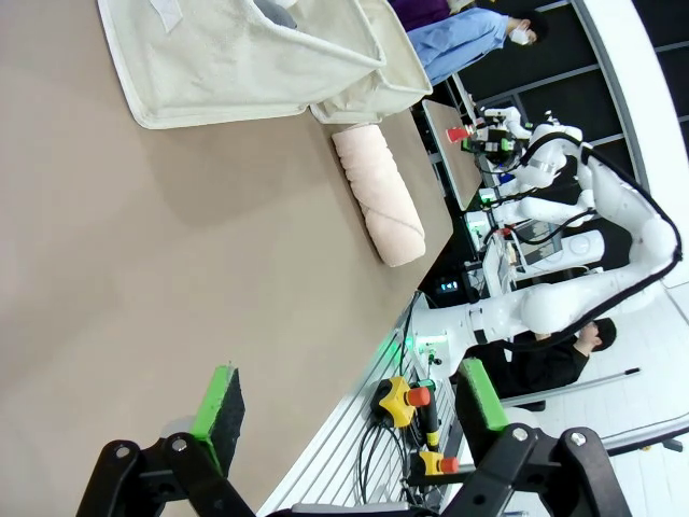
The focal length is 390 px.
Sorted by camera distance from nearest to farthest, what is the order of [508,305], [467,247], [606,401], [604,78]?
1. [508,305]
2. [467,247]
3. [606,401]
4. [604,78]

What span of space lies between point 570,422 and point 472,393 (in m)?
3.218

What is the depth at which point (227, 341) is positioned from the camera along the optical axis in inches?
11.93

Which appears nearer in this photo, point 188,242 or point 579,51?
point 188,242

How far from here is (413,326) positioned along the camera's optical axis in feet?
3.261

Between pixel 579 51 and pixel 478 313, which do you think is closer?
pixel 478 313

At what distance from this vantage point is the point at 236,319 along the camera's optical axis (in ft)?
1.042

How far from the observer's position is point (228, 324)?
12.17 inches

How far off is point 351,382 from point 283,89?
1.072 feet

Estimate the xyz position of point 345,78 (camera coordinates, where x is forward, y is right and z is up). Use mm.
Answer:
(401, 1, 207)

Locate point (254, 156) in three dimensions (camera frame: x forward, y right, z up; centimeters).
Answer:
(39.3, -9.4, 11.3)

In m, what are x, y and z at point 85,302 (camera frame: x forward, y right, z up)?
(0.207, -0.162, -0.024)

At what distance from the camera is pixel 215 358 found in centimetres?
28.9

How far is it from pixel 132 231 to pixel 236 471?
0.652 ft

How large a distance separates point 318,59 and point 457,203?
5.628 feet

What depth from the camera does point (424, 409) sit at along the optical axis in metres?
0.854

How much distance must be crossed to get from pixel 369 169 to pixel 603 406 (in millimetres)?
3093

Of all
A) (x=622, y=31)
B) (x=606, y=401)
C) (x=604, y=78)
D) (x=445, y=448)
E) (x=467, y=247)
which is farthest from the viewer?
(x=604, y=78)

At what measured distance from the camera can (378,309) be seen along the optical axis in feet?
1.785

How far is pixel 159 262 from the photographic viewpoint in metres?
0.266

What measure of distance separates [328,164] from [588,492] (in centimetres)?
50.6

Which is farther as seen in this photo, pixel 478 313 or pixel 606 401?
pixel 606 401

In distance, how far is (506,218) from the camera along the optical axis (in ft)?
6.301
